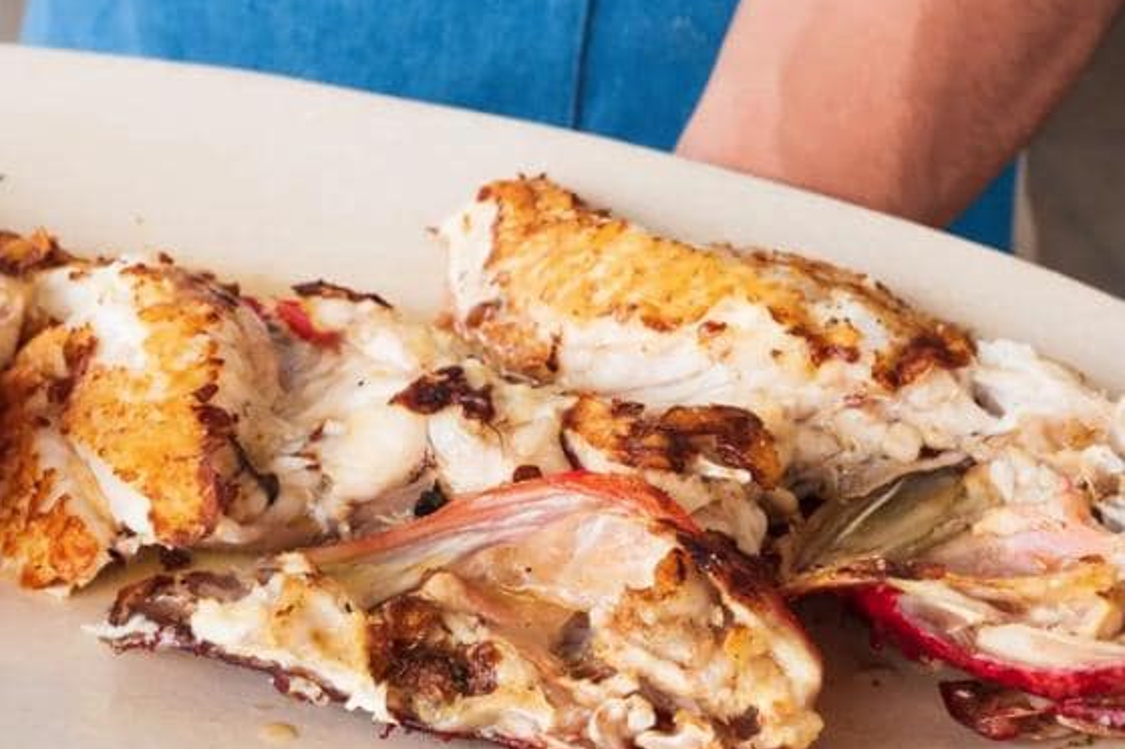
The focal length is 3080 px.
What is the real-world size of the grilled fish fillet at (520, 631) at its longest?
[1] 15.7 centimetres
[2] 8.4 centimetres
-> 1
Tell me the distance between the camera and the grilled fish fillet at (520, 631).
[1] 114.7 centimetres
[2] 69.9 centimetres
-> 2
Let's figure out how wide the grilled fish fillet at (520, 631) is.
[1] 6.0 centimetres
[2] 3.2 centimetres
-> 1
